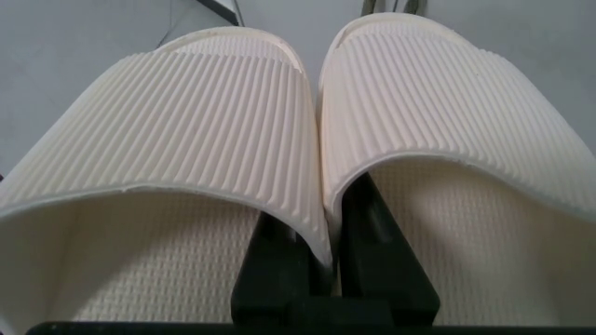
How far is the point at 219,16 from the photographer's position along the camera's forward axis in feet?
4.23

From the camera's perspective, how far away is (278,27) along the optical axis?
0.47 meters
